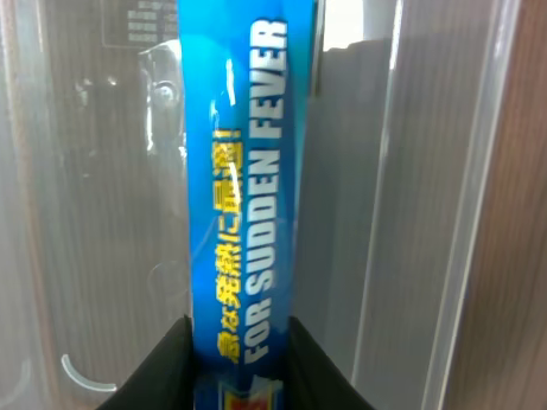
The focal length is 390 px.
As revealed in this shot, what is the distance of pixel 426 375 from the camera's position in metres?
0.263

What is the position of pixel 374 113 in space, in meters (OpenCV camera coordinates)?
(0.050, -0.046, 0.199)

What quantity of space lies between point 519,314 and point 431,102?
0.563 ft

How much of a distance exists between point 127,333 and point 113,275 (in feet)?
0.102

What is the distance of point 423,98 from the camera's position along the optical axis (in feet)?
0.681

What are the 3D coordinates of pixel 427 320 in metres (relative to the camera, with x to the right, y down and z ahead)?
(0.096, 0.073, 0.250)

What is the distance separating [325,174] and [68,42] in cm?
12.8

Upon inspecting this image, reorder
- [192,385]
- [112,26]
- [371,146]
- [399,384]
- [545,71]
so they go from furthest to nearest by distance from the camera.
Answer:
1. [399,384]
2. [545,71]
3. [371,146]
4. [112,26]
5. [192,385]

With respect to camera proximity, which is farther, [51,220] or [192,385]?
[51,220]

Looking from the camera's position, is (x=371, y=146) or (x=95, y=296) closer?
(x=95, y=296)

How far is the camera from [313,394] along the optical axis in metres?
0.061

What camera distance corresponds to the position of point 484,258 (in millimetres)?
254

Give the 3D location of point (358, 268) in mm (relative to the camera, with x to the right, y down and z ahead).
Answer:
(47, 35, 219)

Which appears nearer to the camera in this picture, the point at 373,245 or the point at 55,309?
the point at 55,309

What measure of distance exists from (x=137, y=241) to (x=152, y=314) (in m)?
0.038

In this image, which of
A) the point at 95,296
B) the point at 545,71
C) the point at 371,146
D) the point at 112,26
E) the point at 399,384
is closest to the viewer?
the point at 112,26

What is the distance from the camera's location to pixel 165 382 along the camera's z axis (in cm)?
6.2

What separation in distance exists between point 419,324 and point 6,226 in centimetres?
23.3

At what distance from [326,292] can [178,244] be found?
0.088 meters

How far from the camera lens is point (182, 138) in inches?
6.52

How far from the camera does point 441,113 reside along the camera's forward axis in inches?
8.43

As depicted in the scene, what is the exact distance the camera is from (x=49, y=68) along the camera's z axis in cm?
14.0

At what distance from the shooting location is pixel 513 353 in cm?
29.0
